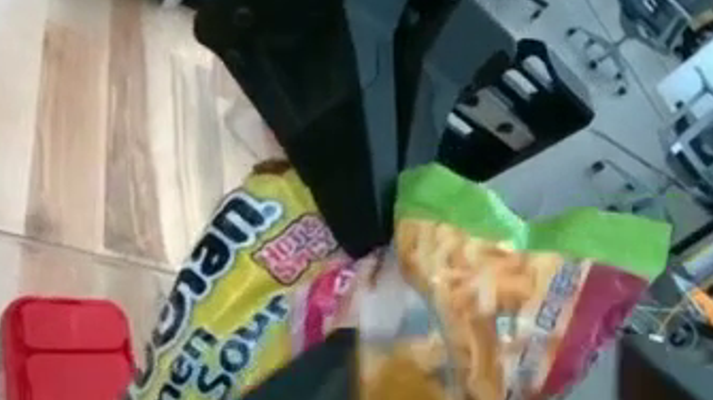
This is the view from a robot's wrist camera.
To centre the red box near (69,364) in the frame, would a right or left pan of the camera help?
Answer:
left
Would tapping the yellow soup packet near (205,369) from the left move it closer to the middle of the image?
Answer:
yes
